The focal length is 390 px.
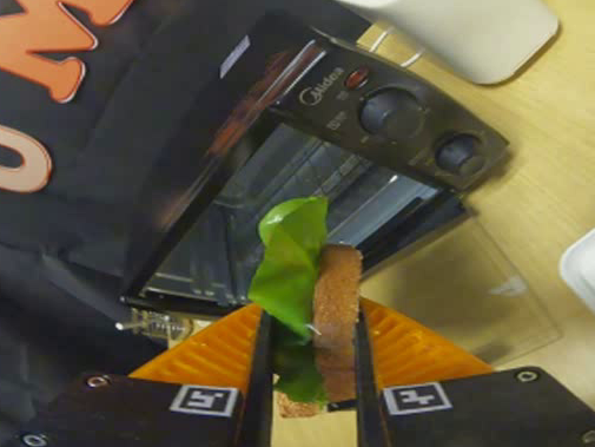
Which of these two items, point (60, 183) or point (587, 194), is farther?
point (60, 183)

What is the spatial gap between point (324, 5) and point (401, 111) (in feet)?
1.78

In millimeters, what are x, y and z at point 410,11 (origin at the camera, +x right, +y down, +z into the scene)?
(88, -187, 248)

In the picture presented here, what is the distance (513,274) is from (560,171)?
0.09 metres

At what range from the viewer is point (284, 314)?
125 mm

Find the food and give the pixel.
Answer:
[322, 306]

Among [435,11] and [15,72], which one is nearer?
[435,11]

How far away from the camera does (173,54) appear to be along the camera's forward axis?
0.64 metres

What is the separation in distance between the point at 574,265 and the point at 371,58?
0.20 m

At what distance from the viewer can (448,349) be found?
10.0 centimetres

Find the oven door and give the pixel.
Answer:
[480, 287]

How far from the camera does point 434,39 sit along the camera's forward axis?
274 millimetres

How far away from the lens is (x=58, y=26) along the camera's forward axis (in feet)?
1.76

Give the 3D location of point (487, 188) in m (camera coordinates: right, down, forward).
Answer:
(0.157, -0.030, 0.291)

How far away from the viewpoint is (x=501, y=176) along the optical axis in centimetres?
28.2

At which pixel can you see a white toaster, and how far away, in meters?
(441, 1), 0.242 meters

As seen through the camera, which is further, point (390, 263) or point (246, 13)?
point (246, 13)

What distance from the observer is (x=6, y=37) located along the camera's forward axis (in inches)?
20.26

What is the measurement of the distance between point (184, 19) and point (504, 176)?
62.0 cm

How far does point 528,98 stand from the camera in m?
0.28
